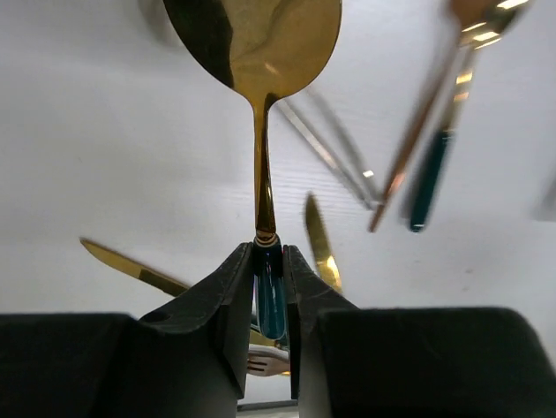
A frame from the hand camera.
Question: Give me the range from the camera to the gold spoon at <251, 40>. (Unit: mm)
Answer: around 97 mm

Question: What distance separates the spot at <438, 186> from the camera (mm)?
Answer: around 281 mm

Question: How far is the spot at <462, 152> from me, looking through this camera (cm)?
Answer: around 26.8 cm

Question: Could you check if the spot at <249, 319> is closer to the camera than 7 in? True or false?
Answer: true

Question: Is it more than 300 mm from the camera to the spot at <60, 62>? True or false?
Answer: false

